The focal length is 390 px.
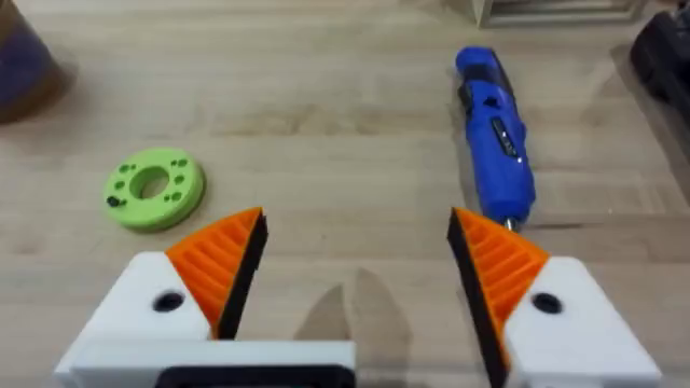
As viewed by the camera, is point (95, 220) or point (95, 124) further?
point (95, 124)

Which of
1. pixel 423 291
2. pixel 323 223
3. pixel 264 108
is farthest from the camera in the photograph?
pixel 264 108

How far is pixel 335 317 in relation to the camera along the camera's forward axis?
0.32 meters

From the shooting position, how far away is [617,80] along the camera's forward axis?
429 mm

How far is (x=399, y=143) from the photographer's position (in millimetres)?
404

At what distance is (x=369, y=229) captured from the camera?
1.177 feet

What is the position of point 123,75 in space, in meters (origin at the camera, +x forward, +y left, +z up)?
(0.482, 0.277, 0.138)

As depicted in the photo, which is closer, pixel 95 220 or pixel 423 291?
pixel 423 291

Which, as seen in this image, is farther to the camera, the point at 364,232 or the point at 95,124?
the point at 95,124

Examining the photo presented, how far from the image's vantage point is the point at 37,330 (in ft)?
1.09

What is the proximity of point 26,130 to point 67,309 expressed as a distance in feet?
0.77

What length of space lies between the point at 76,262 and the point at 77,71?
0.27 m

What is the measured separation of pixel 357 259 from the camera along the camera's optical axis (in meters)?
0.35

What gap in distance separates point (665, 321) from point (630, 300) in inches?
1.06

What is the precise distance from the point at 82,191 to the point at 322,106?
0.856 ft

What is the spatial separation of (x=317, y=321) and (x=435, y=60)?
32.1cm

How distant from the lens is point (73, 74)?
1.605 ft

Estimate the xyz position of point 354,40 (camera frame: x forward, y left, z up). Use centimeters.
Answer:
(49.1, -0.6, 18.4)

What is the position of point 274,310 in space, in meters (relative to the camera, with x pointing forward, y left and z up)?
(0.328, 0.062, -0.102)

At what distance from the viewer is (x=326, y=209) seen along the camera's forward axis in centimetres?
37.1

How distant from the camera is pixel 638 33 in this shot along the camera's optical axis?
421 millimetres

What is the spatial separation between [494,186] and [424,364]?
0.503 ft

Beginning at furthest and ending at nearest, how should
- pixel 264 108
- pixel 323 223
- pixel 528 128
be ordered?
pixel 264 108 > pixel 528 128 > pixel 323 223
